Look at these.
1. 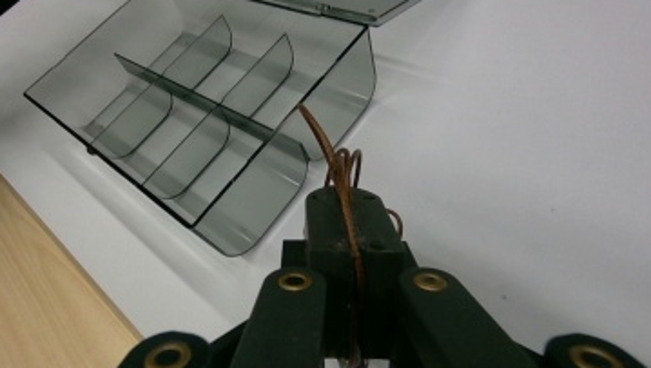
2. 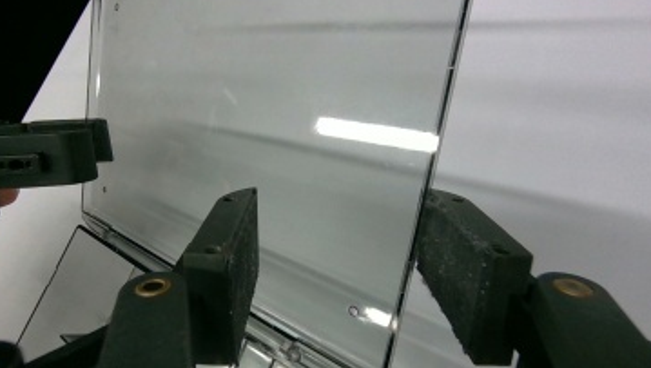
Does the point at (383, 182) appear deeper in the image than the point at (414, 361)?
Yes.
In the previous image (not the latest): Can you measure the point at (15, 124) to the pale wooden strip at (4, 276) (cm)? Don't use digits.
Thirteen centimetres.
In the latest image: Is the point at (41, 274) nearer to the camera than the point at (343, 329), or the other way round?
The point at (343, 329).
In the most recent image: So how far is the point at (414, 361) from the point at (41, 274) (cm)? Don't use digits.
Twenty-eight centimetres.
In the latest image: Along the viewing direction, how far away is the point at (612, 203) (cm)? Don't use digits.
Fourteen centimetres.
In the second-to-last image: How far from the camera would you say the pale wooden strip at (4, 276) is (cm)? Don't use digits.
Twenty-five centimetres.
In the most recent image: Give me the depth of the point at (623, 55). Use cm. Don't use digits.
Fifteen centimetres.
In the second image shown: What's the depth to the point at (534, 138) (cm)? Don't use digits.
Sixteen centimetres.
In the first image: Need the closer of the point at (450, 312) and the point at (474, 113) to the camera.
The point at (450, 312).
